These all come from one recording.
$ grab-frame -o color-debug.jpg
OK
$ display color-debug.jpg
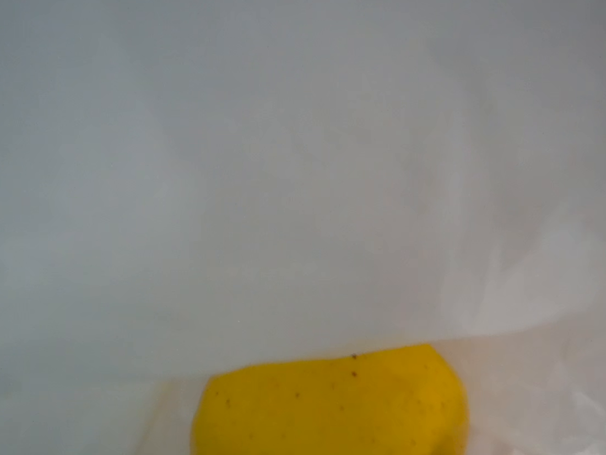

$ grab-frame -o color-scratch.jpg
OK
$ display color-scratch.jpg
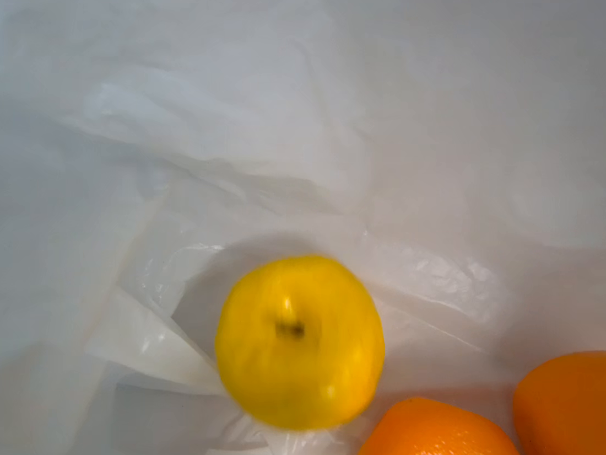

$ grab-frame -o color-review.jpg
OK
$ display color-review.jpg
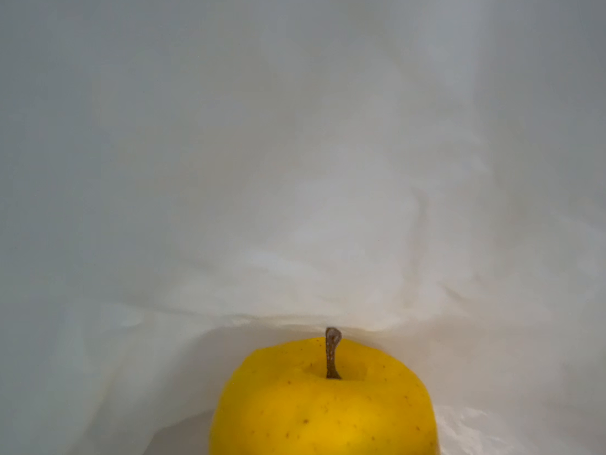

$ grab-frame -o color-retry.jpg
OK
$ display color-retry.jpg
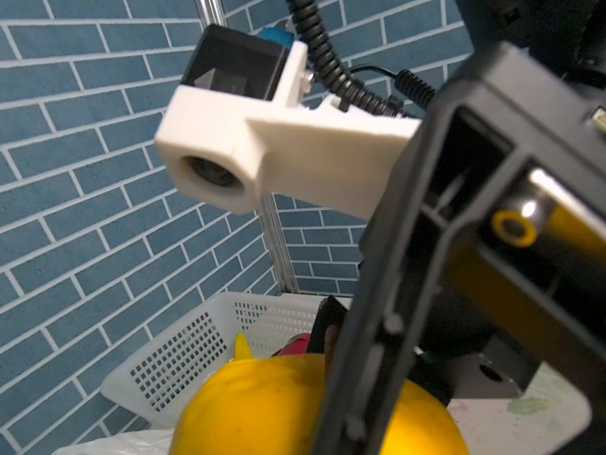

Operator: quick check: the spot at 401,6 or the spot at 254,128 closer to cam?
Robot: the spot at 254,128
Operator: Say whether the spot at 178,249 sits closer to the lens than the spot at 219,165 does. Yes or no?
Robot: no
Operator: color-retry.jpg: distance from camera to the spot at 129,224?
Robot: approx. 60.9 cm
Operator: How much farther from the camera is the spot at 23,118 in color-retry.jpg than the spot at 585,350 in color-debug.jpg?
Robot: 38.8 cm
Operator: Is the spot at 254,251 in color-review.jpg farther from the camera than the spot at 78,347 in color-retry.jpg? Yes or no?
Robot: no
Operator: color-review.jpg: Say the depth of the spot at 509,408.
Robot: approx. 15.9 cm
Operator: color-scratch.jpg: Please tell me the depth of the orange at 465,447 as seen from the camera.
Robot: approx. 13.7 cm
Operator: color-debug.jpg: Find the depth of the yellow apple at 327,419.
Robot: approx. 7.8 cm
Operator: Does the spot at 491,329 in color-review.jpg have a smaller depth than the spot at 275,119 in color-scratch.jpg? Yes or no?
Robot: yes
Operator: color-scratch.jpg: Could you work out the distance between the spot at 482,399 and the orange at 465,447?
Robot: approx. 6.2 cm
